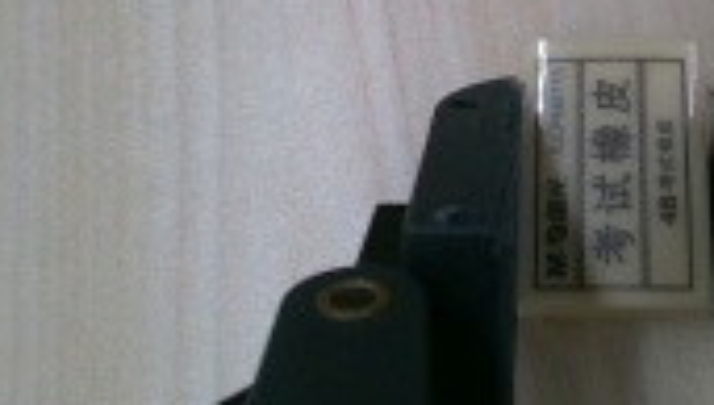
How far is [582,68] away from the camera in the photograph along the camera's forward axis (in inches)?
3.53

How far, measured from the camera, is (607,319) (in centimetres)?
11.0

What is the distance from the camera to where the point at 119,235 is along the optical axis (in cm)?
12.8

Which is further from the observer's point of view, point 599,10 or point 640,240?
point 599,10

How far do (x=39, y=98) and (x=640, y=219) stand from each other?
87 mm

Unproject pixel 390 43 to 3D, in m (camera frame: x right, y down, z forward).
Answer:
(0.005, -0.022, 0.125)

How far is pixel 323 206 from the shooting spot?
0.123 meters

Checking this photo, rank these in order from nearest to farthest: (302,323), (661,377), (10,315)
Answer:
1. (302,323)
2. (661,377)
3. (10,315)

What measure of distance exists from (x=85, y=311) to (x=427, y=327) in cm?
6.8

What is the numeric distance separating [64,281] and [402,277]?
7.1cm

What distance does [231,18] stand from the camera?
0.131 m

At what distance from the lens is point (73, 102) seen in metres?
0.134

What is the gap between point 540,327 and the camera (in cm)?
11.3

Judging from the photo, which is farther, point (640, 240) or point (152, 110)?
point (152, 110)

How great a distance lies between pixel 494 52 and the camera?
12.1cm

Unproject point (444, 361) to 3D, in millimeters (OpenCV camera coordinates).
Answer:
(7, 12, 73)

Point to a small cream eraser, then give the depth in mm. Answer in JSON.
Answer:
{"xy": [611, 185], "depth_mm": 88}
